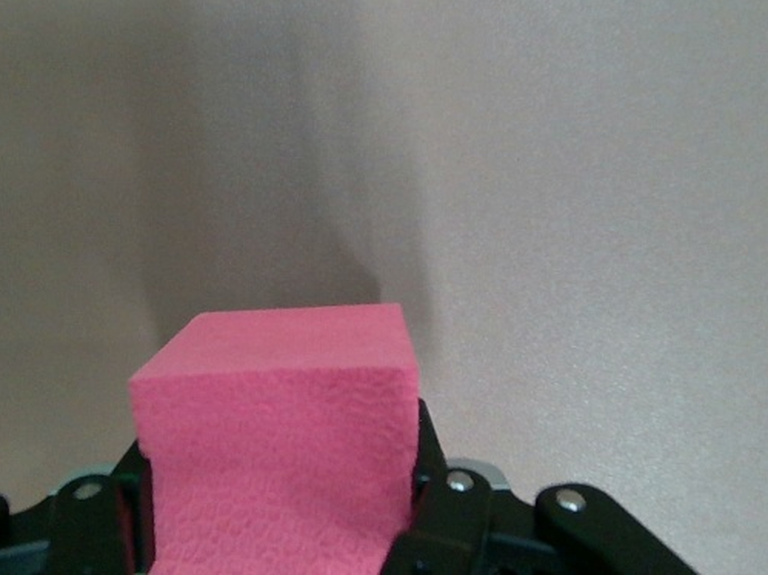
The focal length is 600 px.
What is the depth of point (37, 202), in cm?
21.6
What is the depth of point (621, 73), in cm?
19.1
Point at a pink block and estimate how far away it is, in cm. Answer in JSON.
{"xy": [276, 417], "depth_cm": 11.8}
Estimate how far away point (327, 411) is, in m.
0.118
